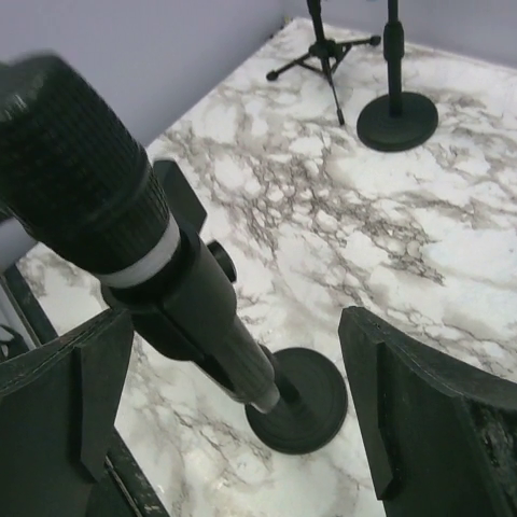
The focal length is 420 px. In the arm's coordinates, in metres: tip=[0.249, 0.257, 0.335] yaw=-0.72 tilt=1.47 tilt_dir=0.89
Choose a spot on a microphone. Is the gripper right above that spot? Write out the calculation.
Microphone: pixel (50, 150)
Going straight down, the gripper lands at: (349, 460)
Offset right in the picture ≈ -0.024 m
Offset up in the picture ≈ 0.016 m
Picture right, in the arm's axes = (cos(yaw), sin(yaw)) = (cos(-0.72), sin(-0.72)) = (0.752, -0.659)
Picture up, in the arm's axes = (-sin(yaw), cos(yaw)) = (0.659, 0.752)
Move = offset right · picture right + offset up · picture up = -0.024 · (0.752, -0.659) + 0.016 · (0.659, 0.752) = (-0.008, 0.028) m
Target = tip + move = (0.249, 0.257) + (-0.008, 0.028) = (0.241, 0.285) m
Length of the move = √((-0.008)² + 0.028²) = 0.029 m
Lined up (within 0.02 m)? 0.029 ≥ 0.02, so no
